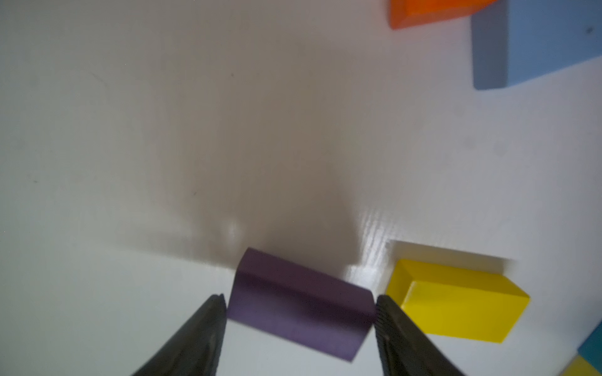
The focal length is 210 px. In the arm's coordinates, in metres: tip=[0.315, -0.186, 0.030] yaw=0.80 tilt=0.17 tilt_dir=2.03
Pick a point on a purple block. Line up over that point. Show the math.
Purple block: pixel (289, 300)
Going straight down, the gripper lands at: (300, 306)
Offset right in the picture ~ -0.005 m
Offset up in the picture ~ 0.009 m
Picture right, in the arm's axes = (cos(yaw), sin(yaw)) = (cos(0.80), sin(0.80)) = (0.697, 0.717)
Picture up, in the arm's axes = (-sin(yaw), cos(yaw)) = (-0.717, 0.697)
Move = offset right * picture right + offset up * picture up = -0.005 * (0.697, 0.717) + 0.009 * (-0.717, 0.697) = (-0.010, 0.003) m
Target = tip + move = (0.315, -0.186) + (-0.010, 0.003) = (0.305, -0.183) m
Length of the move = sqrt((-0.010)**2 + 0.003**2) = 0.010 m
Lined up already (within 0.02 m)? 0.010 < 0.02, so yes
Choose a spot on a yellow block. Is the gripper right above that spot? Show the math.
Yellow block: pixel (462, 303)
Going straight down, the gripper lands at: (300, 306)
Offset right in the picture ~ 0.078 m
Offset up in the picture ~ -0.003 m
Picture right, in the arm's axes = (cos(yaw), sin(yaw)) = (cos(0.80), sin(0.80)) = (0.697, 0.717)
Picture up, in the arm's axes = (-sin(yaw), cos(yaw)) = (-0.717, 0.697)
Move = offset right * picture right + offset up * picture up = 0.078 * (0.697, 0.717) + (-0.003) * (-0.717, 0.697) = (0.057, 0.054) m
Target = tip + move = (0.315, -0.186) + (0.057, 0.054) = (0.372, -0.132) m
Length of the move = sqrt(0.057**2 + 0.054**2) = 0.079 m
Lined up (within 0.02 m)? 0.079 >= 0.02, so no
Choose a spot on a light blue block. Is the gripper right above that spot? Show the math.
Light blue block: pixel (531, 37)
Going straight down, the gripper lands at: (300, 306)
Offset right in the picture ~ 0.072 m
Offset up in the picture ~ 0.099 m
Picture right, in the arm's axes = (cos(yaw), sin(yaw)) = (cos(0.80), sin(0.80)) = (0.697, 0.717)
Picture up, in the arm's axes = (-sin(yaw), cos(yaw)) = (-0.717, 0.697)
Move = offset right * picture right + offset up * picture up = 0.072 * (0.697, 0.717) + 0.099 * (-0.717, 0.697) = (-0.021, 0.121) m
Target = tip + move = (0.315, -0.186) + (-0.021, 0.121) = (0.294, -0.065) m
Length of the move = sqrt((-0.021)**2 + 0.121**2) = 0.123 m
Lined up (within 0.02 m)? 0.123 >= 0.02, so no
